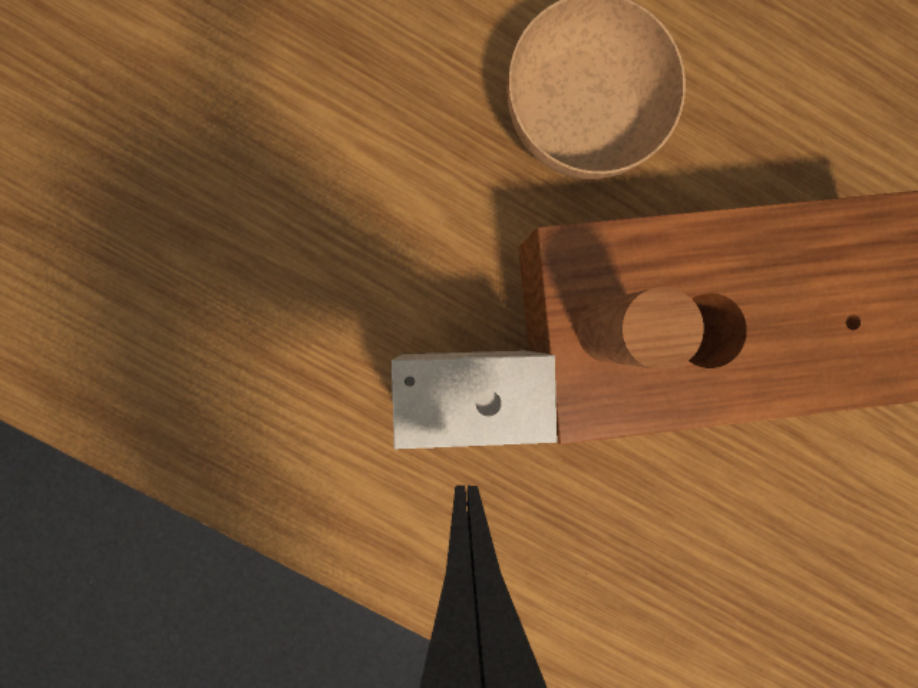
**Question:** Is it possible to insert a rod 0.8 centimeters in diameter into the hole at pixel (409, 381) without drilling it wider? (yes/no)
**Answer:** no

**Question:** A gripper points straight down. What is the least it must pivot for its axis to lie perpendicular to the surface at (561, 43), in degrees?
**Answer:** 48

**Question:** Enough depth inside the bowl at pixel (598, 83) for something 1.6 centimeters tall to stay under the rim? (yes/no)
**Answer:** yes

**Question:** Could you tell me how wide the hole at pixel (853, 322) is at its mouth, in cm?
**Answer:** 0.7

